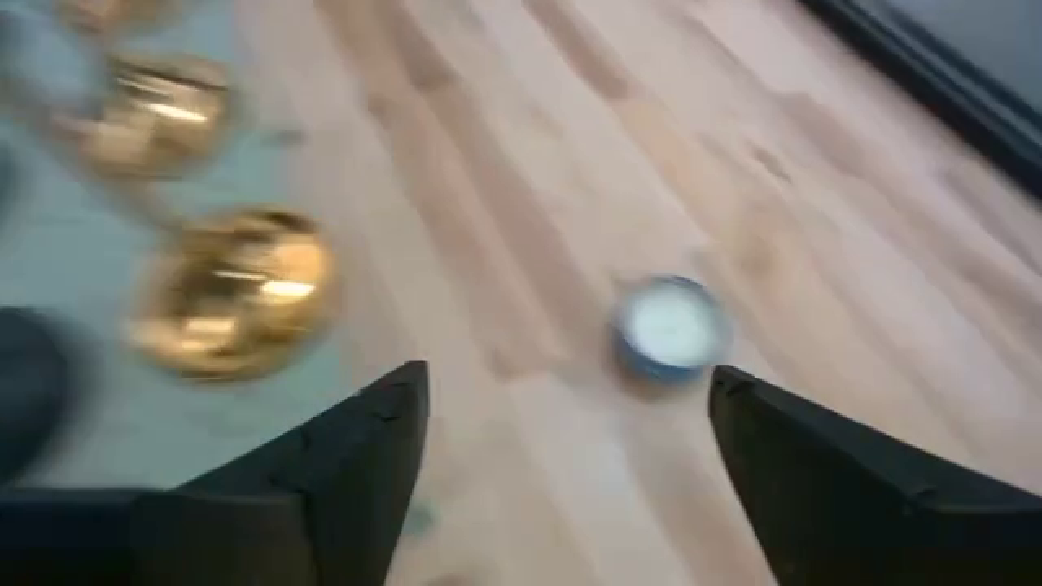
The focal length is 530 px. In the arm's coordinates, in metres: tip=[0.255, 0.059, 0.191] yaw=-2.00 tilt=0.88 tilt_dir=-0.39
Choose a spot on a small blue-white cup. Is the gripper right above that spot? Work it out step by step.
Small blue-white cup: pixel (671, 323)
Spot straight below the gripper: (559, 514)
Offset right in the picture ≈ 0.065 m
Offset up in the picture ≈ 0.096 m
Picture right, in the arm's axes = (cos(yaw), sin(yaw)) = (cos(-2.00), sin(-2.00)) = (-0.416, -0.909)
Picture up, in the arm's axes = (-sin(yaw), cos(yaw)) = (0.909, -0.416)
Move = offset right · picture right + offset up · picture up = 0.065 · (-0.416, -0.909) + 0.096 · (0.909, -0.416) = (0.060, -0.099) m
New position = tip + move = (0.255, 0.059) + (0.060, -0.099) = (0.315, -0.040) m
Length of the move = √(0.060² + (-0.099)²) = 0.116 m
Lined up (within 0.02 m)? 0.116 ≥ 0.02, so no
